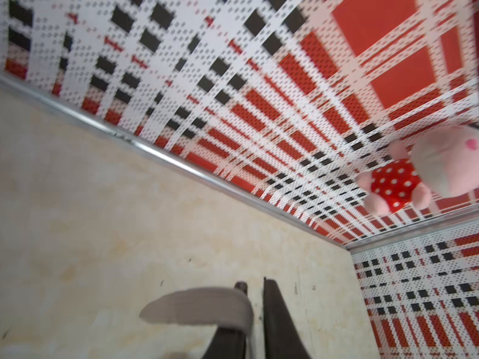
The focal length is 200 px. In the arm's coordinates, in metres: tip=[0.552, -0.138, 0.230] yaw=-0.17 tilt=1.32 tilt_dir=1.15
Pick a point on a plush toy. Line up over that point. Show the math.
Plush toy: at (453, 160)
Going straight down, the gripper lands at: (109, 338)
Error right in the image ≈ 0.272 m
Error up in the image ≈ 0.186 m
Image right, in the arm's axes = (cos(yaw), sin(yaw)) = (cos(-0.17), sin(-0.17)) = (0.986, -0.169)
Image up, in the arm's axes = (-sin(yaw), cos(yaw)) = (0.169, 0.986)
Move = error right × image right + error up × image up = 0.272 × (0.986, -0.169) + 0.186 × (0.169, 0.986) = (0.300, 0.137) m
Goal = tip + move = (0.552, -0.138) + (0.300, 0.137) = (0.852, -0.001) m
Distance to move = √(0.300² + 0.137²) = 0.330 m
Lined up before the move (within 0.02 m)? 0.330 ≥ 0.02, so no
